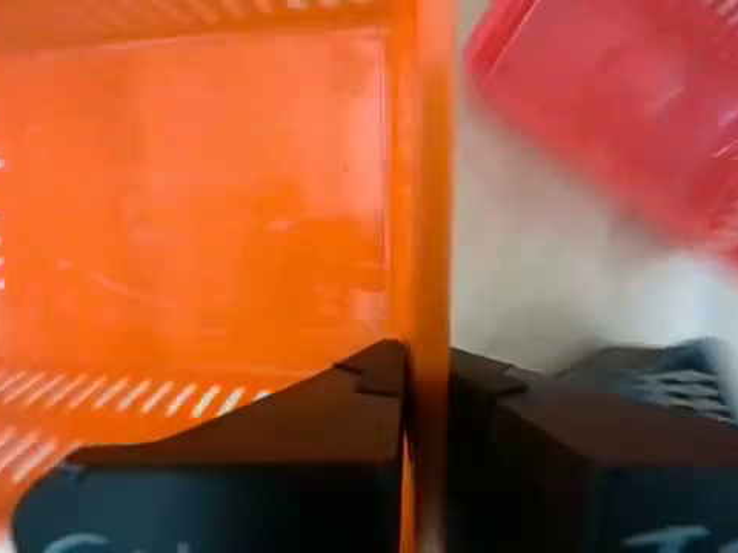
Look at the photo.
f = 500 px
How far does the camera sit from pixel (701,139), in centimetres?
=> roughly 25 cm
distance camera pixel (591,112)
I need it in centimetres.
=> roughly 25 cm
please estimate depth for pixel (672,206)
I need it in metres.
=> roughly 0.25 m
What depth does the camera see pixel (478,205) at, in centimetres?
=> roughly 24 cm
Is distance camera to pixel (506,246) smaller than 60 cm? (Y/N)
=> Y
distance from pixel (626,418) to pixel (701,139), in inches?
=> roughly 10 in
